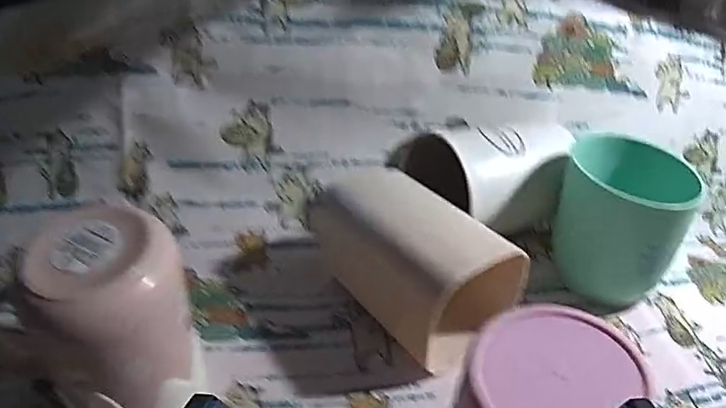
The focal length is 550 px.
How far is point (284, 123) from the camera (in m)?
0.384
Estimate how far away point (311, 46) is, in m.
0.359
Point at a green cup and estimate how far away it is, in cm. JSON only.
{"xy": [624, 221], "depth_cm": 29.7}
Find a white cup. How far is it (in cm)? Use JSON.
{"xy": [490, 177], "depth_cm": 33.0}
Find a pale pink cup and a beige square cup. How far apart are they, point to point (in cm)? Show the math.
Pale pink cup: at (108, 319), depth ≈ 18.7 cm
Beige square cup: at (419, 275), depth ≈ 26.1 cm
Gap in the image plane ≈ 12.1 cm
Depth gap = 26.1 − 18.7 = 7.4 cm
Total distance = √(gap in the image plane² + depth gap²) = √(12.1² + 7.4²) = 14.2 cm
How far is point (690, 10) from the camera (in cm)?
41.5
